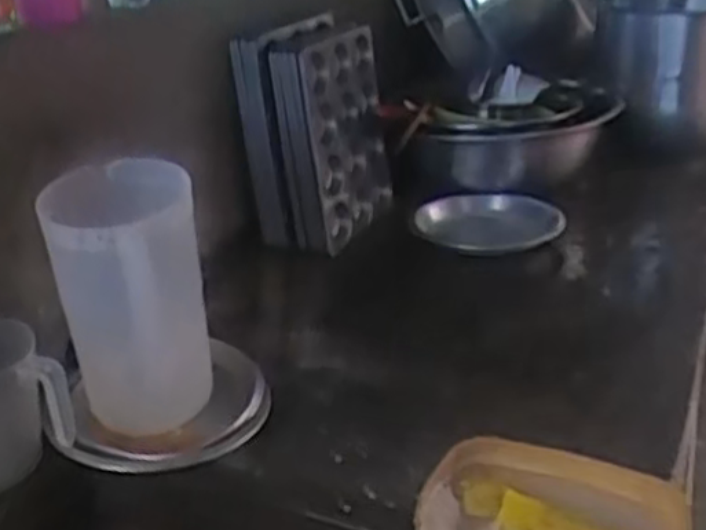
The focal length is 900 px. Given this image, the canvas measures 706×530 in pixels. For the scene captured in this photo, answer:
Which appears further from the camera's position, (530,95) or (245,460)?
(530,95)

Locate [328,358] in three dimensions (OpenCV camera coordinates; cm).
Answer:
(-3.1, 11.3, 110.3)

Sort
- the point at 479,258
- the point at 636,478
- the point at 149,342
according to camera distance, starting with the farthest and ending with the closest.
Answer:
the point at 479,258, the point at 149,342, the point at 636,478

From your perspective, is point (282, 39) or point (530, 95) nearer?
point (282, 39)

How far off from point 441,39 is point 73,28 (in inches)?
37.46

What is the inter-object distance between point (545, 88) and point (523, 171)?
0.26m

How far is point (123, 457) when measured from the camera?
895 millimetres

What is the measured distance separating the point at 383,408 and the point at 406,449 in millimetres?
90

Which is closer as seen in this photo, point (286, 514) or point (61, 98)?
point (286, 514)

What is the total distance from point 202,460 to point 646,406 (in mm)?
485

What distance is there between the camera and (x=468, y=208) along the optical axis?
1.50 metres

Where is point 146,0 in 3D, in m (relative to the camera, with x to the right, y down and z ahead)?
(-0.281, -0.360, 1.197)

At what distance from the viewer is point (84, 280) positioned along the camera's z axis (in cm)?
85.4

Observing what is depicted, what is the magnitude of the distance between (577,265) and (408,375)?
0.42 m

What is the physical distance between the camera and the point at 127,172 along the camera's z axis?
0.94 m

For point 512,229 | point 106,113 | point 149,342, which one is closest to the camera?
point 149,342

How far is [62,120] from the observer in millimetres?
1088

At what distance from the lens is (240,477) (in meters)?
0.89

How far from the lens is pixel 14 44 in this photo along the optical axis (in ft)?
3.36

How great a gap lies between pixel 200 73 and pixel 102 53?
0.15m

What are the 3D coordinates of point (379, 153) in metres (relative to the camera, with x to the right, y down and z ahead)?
(0.042, -0.182, 1.469)

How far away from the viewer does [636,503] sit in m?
0.78

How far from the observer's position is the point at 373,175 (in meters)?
1.48
